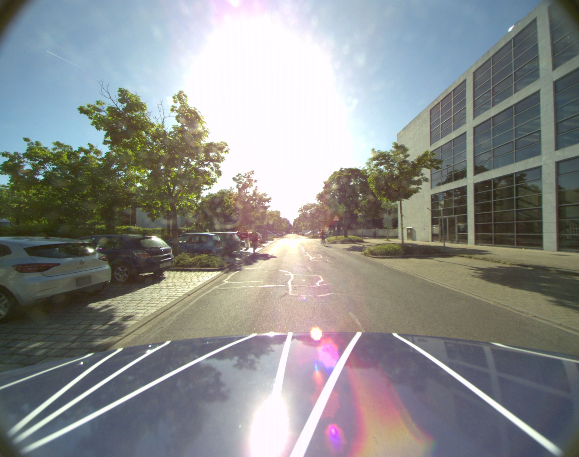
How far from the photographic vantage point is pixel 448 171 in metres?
24.8

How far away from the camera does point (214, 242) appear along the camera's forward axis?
34.7ft

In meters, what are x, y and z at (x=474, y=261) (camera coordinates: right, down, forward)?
(8.91, 1.50, 9.88)

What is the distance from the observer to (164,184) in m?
7.74

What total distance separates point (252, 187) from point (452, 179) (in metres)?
25.1

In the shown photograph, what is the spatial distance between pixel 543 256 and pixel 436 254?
17.7 ft

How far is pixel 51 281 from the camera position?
3705mm

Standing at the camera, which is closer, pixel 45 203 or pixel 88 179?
pixel 88 179

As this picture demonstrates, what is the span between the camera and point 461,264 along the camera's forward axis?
9.43m

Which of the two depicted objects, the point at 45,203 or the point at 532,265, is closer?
the point at 532,265

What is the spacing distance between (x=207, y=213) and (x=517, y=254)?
104 ft

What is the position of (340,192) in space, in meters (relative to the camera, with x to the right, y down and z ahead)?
(5.36, -4.14, 22.09)

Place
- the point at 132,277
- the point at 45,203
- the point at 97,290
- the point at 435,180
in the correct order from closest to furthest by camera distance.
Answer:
the point at 97,290 < the point at 132,277 < the point at 435,180 < the point at 45,203

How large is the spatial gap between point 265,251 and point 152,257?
10802mm

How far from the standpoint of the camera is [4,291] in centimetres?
334

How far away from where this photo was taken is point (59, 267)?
394cm

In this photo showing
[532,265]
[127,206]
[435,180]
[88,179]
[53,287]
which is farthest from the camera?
[435,180]

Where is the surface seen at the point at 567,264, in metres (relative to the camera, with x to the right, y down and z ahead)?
(11.61, 1.41, 8.53)

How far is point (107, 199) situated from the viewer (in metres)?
14.3

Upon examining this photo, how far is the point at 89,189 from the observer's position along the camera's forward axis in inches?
598

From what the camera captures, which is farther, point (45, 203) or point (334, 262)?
point (45, 203)

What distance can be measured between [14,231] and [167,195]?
26.8 ft

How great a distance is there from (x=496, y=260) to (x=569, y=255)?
556cm
